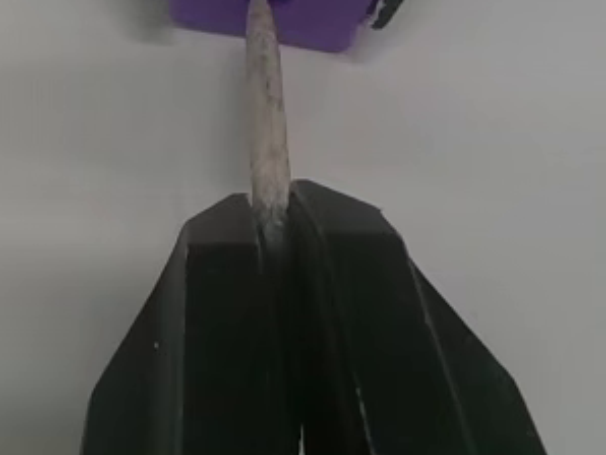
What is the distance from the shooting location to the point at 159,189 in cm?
11.6

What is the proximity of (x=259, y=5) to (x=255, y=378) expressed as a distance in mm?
65

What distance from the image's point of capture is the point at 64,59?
0.12m

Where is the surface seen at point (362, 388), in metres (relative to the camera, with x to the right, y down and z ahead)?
(0.004, 0.012, 0.063)

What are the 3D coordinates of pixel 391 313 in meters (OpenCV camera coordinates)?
(0.007, 0.007, 0.069)

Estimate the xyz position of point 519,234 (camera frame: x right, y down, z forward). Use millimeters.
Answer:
(31, 1, 119)

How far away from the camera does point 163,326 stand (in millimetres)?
71

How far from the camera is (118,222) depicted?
11.4 cm

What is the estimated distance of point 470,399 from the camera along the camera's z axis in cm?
6.6

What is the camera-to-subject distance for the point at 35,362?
0.11 meters

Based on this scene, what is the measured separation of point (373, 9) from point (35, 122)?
0.05 metres

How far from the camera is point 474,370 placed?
0.07 metres

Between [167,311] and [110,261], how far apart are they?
44mm

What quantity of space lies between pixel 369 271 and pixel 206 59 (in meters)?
0.06

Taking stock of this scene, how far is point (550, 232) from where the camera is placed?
0.12m

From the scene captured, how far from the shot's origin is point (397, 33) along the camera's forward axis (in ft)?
0.42
